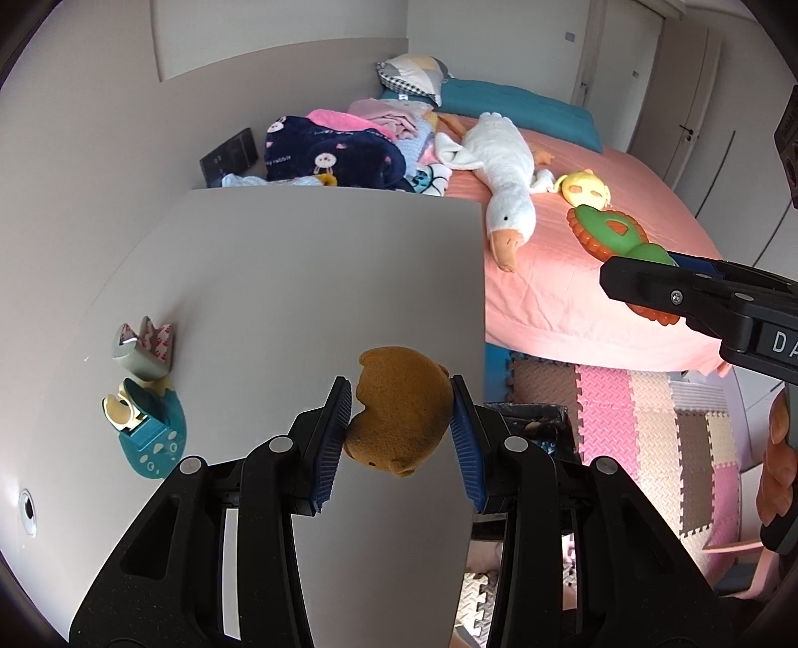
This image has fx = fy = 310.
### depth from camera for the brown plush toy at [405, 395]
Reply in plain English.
The camera is separated from the brown plush toy at [405, 395] by 9.7cm.

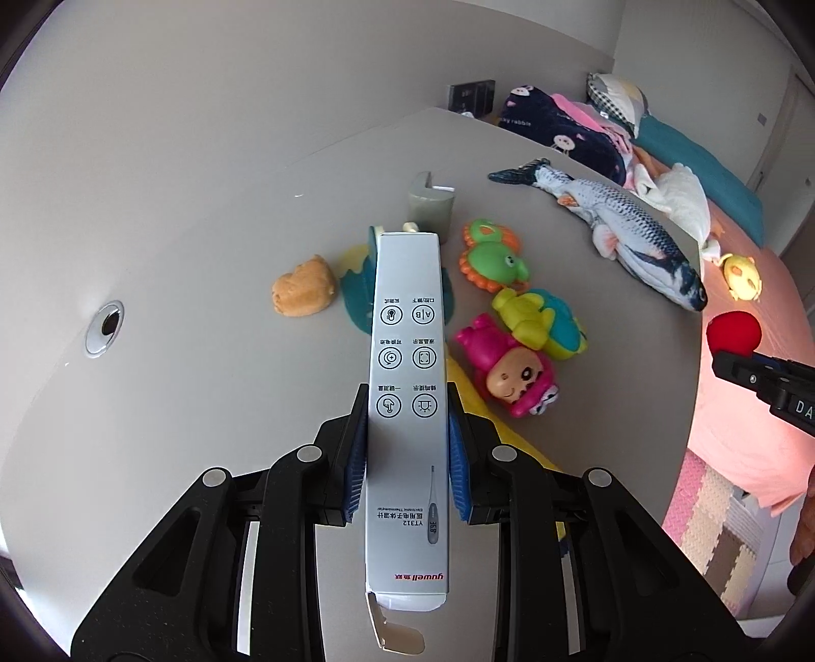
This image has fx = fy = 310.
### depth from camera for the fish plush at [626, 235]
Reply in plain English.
The camera is separated from the fish plush at [626, 235] by 22.3cm.

